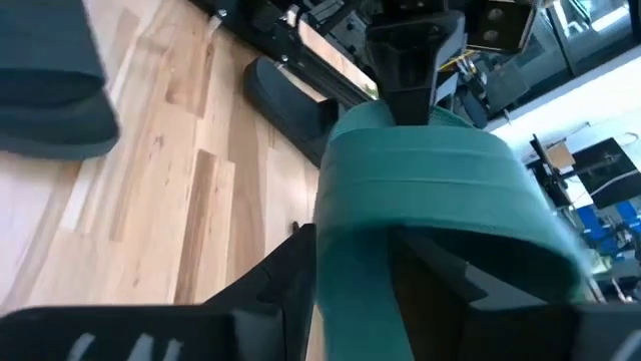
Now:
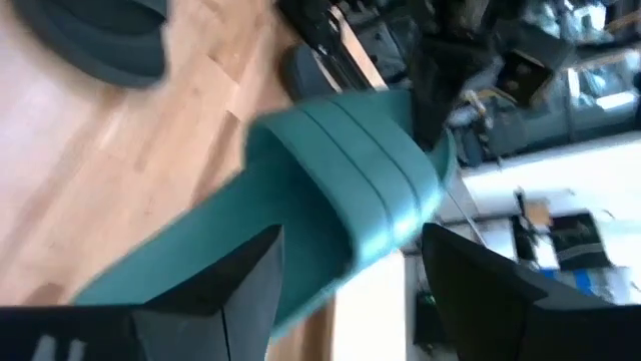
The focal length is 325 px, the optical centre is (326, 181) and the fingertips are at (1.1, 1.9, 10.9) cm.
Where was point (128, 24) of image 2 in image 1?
[66, 95]
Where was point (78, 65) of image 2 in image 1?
[21, 152]
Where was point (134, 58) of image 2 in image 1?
[82, 128]
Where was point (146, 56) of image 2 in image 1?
[94, 122]
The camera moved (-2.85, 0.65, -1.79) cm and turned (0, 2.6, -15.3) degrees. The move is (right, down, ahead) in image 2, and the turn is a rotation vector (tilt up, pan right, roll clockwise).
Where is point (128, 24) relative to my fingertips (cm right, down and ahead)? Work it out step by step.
Same point in image 1: (66, 95)
Lens distortion: small
With the camera's turn undone = (66, 95) rotated by (0, -2.6, 15.3) degrees = (75, 22)
Disparity in x = 75 − 128 = -53 px
Pixels from centre = 75 − 326 = -251 px
Depth = (focal length × move right − pixels from centre × move ahead) ÷ disparity = (325 × (-2.85) − (-251) × (-1.79)) ÷ (-53) = (-926.25 − 449.29) ÷ (-53) = -1375.54 ÷ (-53) = 26.0 cm
Right of the camera ≈ -16.1 cm
Down from the camera ≈ -12.7 cm
Offset = (right, down, depth) − fingertips = (-16.1, -12.7, 26.0) − (1.1, 1.9, 10.9) = (-17.2, -14.6, 15.1) cm
Between the fingers? no
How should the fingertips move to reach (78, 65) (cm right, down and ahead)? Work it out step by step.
Same point in image 1: (21, 152)
Lens distortion: small
With the camera's turn undone = (21, 152) rotated by (0, -2.6, 15.3) degrees = (12, 66)
Disparity in x = 12 − 78 = -66 px
Pixels from centre = 12 − 326 = -314 px
Depth = (focal length × move right − pixels from centre × move ahead) ÷ disparity = (325 × (-2.85) − (-314) × (-1.79)) ÷ (-66) = (-926.25 − 562.06) ÷ (-66) = -1488.31 ÷ (-66) = 22.6 cm
Right of the camera ≈ -17.6 cm
Down from the camera ≈ -8.2 cm
Offset = (right, down, depth) − fingertips = (-17.6, -8.2, 22.6) − (1.1, 1.9, 10.9) = (-18.7, -10.1, 11.7) cm
Between the fingers? no
